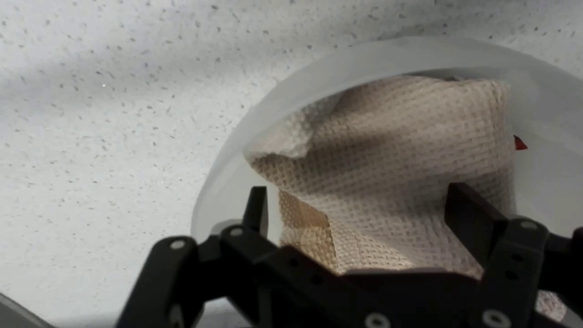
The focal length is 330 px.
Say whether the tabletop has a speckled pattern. Yes, the tabletop is speckled.
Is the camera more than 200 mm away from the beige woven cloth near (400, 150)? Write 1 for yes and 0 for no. 0
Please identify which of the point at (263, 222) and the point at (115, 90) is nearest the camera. The point at (263, 222).
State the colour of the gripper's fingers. The gripper's fingers are black.
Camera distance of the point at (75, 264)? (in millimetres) 309 mm.
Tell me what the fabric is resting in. In a pale, rounded container.
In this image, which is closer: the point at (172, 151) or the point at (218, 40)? The point at (218, 40).
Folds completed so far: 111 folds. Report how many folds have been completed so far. 111 folds.
